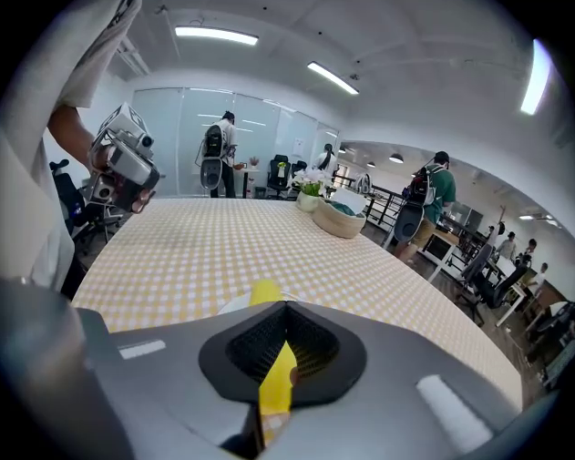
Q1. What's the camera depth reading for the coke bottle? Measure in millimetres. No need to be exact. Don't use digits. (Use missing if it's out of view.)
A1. missing

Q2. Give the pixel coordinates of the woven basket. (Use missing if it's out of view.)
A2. (x=341, y=219)

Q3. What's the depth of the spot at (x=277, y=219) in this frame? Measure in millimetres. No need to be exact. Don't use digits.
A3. four hundred eighty-six millimetres

